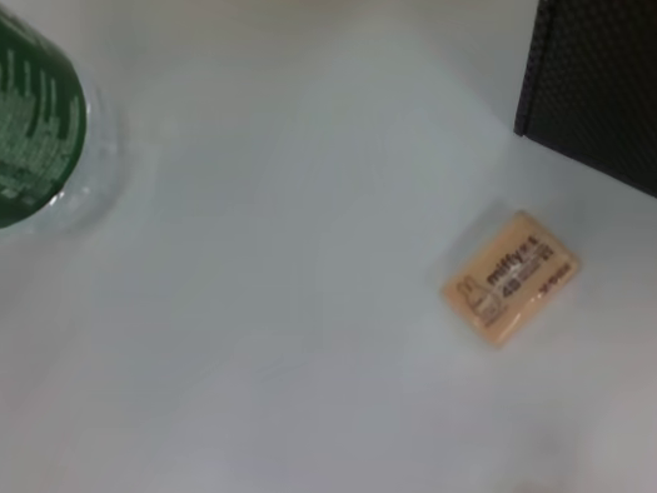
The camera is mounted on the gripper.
1. Can you tell how far the spot at (502, 93) is from the camera? Tell me briefly.
Looks like 8.8 inches.
2. Given the spot at (588, 115) and the spot at (188, 224), return the one farther from the camera. Tell me briefly.
That's the spot at (188, 224).
3. If I'm looking through this camera, how far away is the spot at (179, 96)? Tell me briefly.
It's about 9.5 inches away.
4. Depth reading at the spot at (451, 260)? Tell me briefly.
About 8.6 inches.
5. Please compute the straight-line distance between the spot at (188, 224) and the spot at (179, 96). Tell me briefly.
roughly 1.6 inches
6. Is the spot at (575, 269) nearer than 20 inches to the camera or not? Answer yes or no.
Yes.
7. Checking: how far is the spot at (486, 130) from my camera right now? Tell me briefly.
That's 8.7 inches.
8. I'd like to know the distance between the spot at (502, 93) and the spot at (588, 115). Tell me briefly.
roughly 1.9 inches
